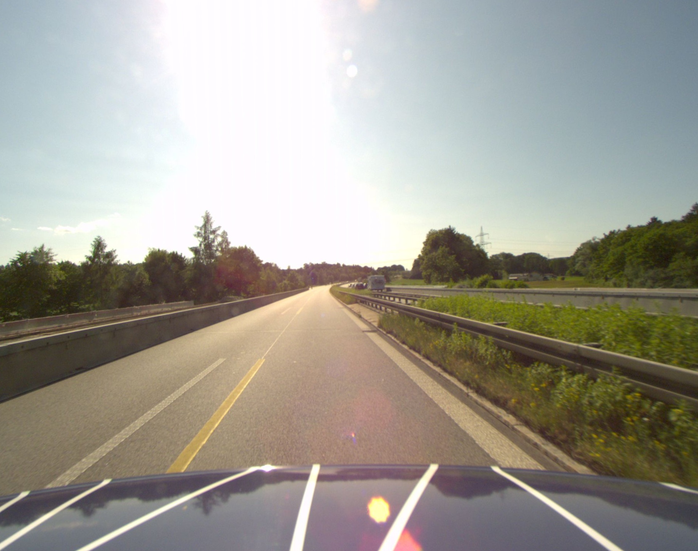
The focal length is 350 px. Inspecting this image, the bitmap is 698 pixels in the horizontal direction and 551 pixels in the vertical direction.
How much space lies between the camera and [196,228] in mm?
41718

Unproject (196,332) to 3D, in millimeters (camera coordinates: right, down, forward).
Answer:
(-5737, 2100, 12306)

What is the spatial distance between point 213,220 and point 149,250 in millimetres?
28958

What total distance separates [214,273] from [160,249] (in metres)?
30.6

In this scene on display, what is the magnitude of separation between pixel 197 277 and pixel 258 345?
31.6 meters

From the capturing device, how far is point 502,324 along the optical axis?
646cm

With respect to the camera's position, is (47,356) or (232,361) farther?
(232,361)

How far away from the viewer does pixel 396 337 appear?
9390mm

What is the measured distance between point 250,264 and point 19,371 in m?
45.2

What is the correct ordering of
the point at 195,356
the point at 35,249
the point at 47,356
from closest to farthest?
the point at 47,356 < the point at 195,356 < the point at 35,249

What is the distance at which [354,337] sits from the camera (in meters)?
11.0

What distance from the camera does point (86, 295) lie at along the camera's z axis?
39.6 metres

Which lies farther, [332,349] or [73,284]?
[73,284]

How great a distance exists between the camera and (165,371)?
669 centimetres

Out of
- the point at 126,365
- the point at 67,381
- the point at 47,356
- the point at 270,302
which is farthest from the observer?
the point at 270,302

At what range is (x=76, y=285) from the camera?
38.7 meters

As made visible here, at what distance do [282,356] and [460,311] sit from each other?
4.20m

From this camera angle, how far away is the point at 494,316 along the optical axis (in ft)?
22.5

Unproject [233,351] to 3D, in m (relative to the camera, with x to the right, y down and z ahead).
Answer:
(-3.06, 1.97, 8.67)

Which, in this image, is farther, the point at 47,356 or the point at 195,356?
the point at 195,356

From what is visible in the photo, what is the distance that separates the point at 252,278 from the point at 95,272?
21.0 m

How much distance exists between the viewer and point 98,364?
22.0 feet

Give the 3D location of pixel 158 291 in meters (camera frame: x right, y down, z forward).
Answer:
(-34.73, 2.83, 59.47)
